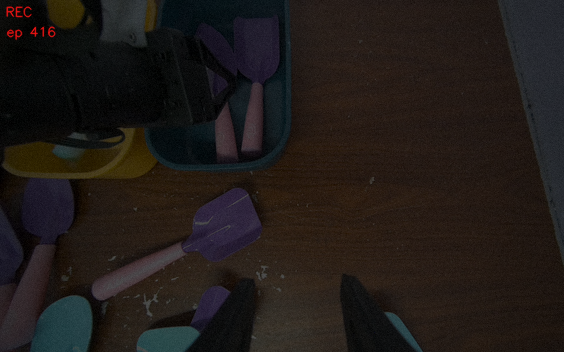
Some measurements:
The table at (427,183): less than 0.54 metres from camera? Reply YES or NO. YES
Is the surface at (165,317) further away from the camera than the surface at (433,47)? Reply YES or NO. NO
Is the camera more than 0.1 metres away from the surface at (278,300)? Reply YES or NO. YES
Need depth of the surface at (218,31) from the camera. 0.293 metres
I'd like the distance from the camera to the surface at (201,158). 0.283 metres
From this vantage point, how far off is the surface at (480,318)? 0.241 metres
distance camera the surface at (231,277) 0.257 metres
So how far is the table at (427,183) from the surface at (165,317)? 0.383 metres
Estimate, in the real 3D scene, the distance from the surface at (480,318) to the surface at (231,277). 0.313 metres
